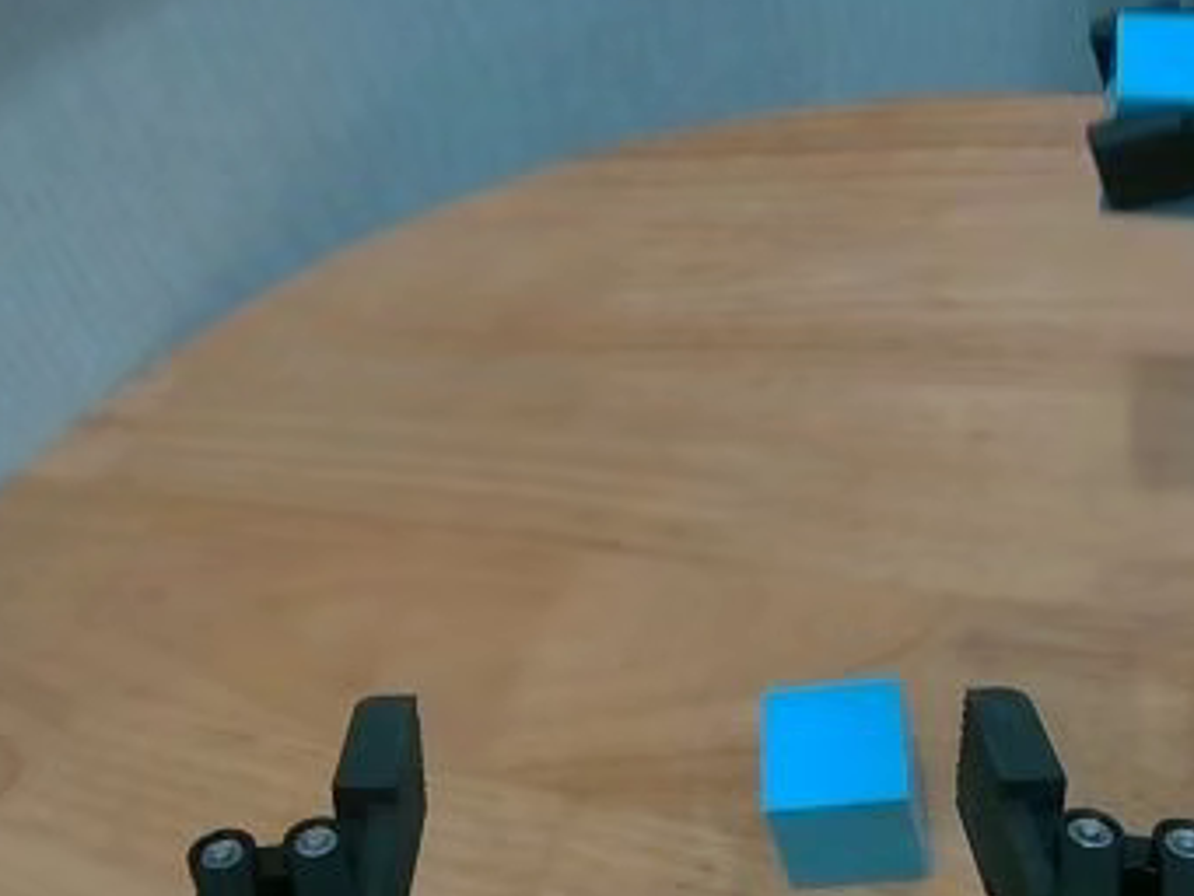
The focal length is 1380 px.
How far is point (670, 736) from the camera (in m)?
0.335
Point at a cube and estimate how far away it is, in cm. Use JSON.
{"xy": [842, 782], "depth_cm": 27.7}
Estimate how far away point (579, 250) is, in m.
0.511
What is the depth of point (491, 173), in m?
0.665
